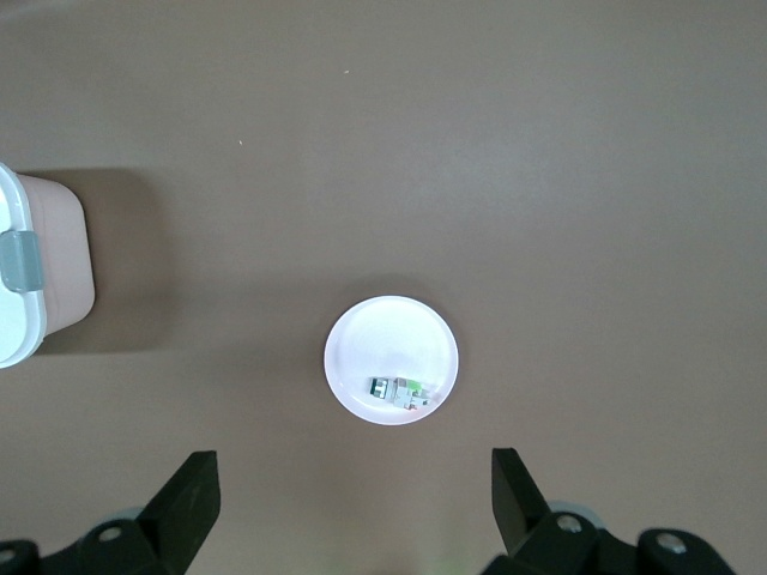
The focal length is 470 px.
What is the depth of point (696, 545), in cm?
9.3
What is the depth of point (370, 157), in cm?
61.6
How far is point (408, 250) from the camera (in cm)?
63.4
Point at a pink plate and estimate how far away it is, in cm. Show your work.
Pixel: (360, 347)
Opposite edges: (324, 360), (458, 360)
Apparent size = 458 - 324 = 134 px
True size ≈ 18.6 cm
Distance = focal length · true size / apparent size = 470 · 18.6 / 134 = 65.2 cm
